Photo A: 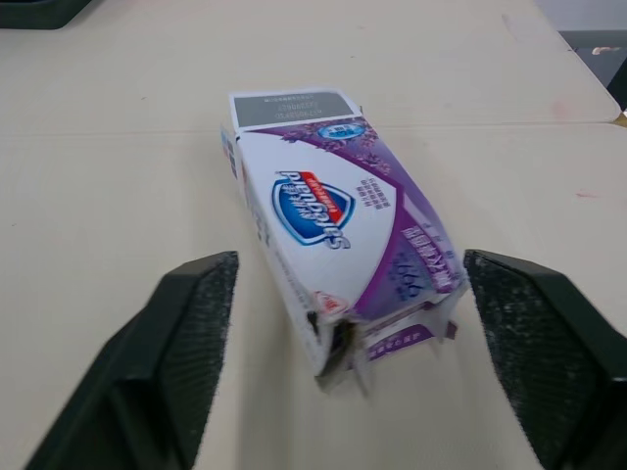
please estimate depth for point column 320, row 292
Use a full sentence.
The distance from the camera to point column 320, row 292 is 9.6 centimeters.
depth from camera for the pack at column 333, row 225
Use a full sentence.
The camera depth at the pack at column 333, row 225 is 11.2 centimeters.
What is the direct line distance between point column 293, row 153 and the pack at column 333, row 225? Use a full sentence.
Going straight from point column 293, row 153 to the pack at column 333, row 225 covers 3.8 centimeters.
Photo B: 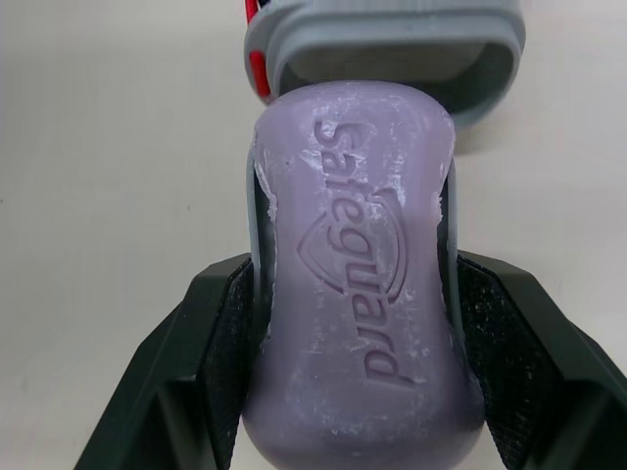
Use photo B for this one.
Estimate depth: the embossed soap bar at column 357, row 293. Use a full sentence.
The range from the camera to the embossed soap bar at column 357, row 293 is 7.1 centimeters.
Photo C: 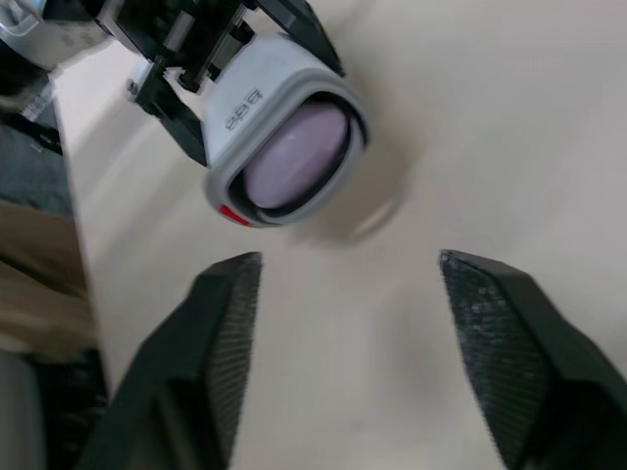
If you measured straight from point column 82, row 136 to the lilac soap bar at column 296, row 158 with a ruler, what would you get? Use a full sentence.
The estimated distance from the lilac soap bar at column 296, row 158 to point column 82, row 136 is 33.3 centimeters.
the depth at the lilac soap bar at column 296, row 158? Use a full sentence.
Measured from the camera, the lilac soap bar at column 296, row 158 is 13.5 centimeters away.
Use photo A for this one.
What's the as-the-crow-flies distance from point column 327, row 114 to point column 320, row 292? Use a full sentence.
The segment joining point column 327, row 114 and point column 320, row 292 has a length of 8.8 centimeters.
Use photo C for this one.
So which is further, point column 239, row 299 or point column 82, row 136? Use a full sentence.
Seen from the camera, of point column 239, row 299 and point column 82, row 136 the further one is point column 82, row 136.
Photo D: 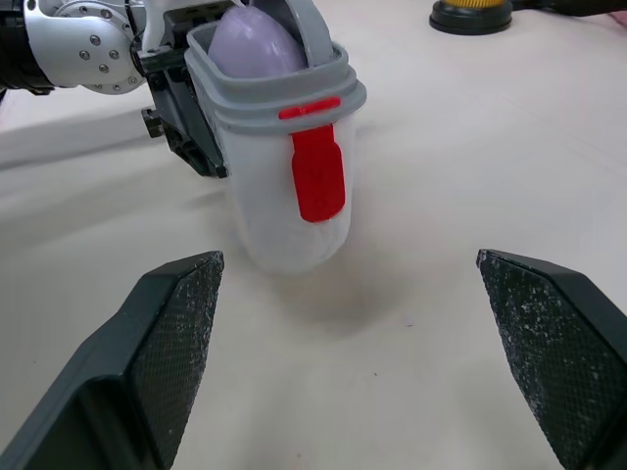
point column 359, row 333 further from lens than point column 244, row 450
yes
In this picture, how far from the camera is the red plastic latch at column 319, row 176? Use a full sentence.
From the lens, the red plastic latch at column 319, row 176 is about 10.5 centimeters away.
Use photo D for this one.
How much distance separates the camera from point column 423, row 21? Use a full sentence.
Along the camera's viewing axis, point column 423, row 21 is 47.5 centimeters out.
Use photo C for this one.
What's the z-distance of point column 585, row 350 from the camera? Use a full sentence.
The estimated depth of point column 585, row 350 from the camera is 6.1 centimeters.
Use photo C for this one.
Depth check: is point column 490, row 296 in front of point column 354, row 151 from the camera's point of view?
yes
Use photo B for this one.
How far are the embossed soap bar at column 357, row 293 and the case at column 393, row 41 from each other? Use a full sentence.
Between the embossed soap bar at column 357, row 293 and the case at column 393, row 41, the distance is 5.2 centimeters.
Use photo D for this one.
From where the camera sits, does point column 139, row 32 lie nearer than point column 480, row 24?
yes
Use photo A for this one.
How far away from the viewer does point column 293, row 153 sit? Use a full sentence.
Relative to the camera, point column 293, row 153 sits at a depth of 13.6 centimeters.
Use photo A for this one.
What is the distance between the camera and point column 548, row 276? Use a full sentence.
Along the camera's viewing axis, point column 548, row 276 is 7.5 centimeters out.
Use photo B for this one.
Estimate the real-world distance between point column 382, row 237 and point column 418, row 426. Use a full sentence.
As the crow flies, point column 382, row 237 to point column 418, row 426 is 3.5 centimeters.
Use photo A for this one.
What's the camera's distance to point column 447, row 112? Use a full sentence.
The distance from the camera to point column 447, row 112 is 20.8 centimeters.
